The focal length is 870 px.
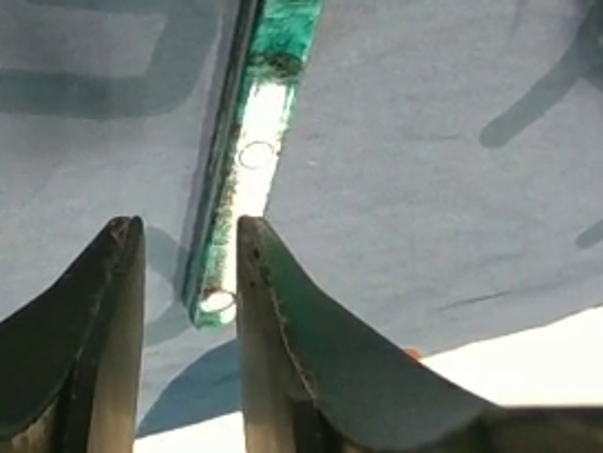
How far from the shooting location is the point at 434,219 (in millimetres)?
223

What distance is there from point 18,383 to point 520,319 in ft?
0.740

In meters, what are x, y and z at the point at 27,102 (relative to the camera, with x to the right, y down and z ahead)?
(-0.047, -0.021, 0.142)

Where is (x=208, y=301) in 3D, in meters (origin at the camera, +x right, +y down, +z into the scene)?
(-0.022, 0.017, 0.203)

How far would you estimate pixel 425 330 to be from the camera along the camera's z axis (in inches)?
10.25

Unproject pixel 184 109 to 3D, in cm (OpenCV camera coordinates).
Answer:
(-2.2, -2.2, 15.9)

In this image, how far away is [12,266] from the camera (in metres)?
0.171

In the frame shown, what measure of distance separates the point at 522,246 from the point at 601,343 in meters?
0.101

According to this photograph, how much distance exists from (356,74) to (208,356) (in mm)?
91

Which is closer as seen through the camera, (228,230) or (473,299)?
(228,230)

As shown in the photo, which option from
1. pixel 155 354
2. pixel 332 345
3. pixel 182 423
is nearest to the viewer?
pixel 332 345

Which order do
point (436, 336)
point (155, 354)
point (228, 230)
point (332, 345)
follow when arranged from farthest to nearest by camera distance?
point (436, 336), point (155, 354), point (228, 230), point (332, 345)

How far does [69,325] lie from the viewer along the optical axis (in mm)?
94

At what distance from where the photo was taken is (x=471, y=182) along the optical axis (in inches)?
8.55

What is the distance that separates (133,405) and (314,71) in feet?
0.247

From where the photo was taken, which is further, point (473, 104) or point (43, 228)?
point (473, 104)

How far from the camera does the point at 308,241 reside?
0.681 feet

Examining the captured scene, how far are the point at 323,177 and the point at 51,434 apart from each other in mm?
133

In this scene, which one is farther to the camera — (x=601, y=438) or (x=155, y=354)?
(x=155, y=354)

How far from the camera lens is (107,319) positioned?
97mm

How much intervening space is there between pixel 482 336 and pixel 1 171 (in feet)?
0.571

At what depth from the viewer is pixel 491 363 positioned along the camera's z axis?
306mm

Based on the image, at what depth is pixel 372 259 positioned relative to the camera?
224mm
